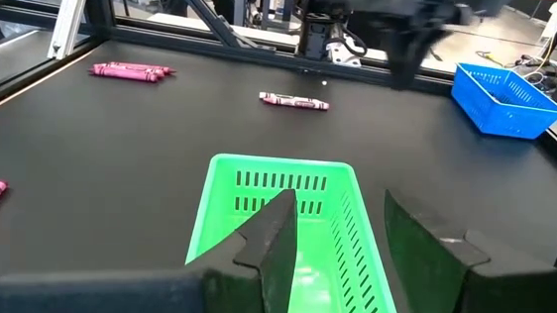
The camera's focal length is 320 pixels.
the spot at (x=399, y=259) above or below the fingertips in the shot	below
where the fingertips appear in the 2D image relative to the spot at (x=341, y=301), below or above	above
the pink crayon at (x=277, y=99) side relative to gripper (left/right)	left
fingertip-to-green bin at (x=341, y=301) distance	14.4 cm
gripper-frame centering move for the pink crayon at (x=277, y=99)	5.8 cm to the left, 3.1 cm down
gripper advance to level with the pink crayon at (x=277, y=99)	34.9 cm
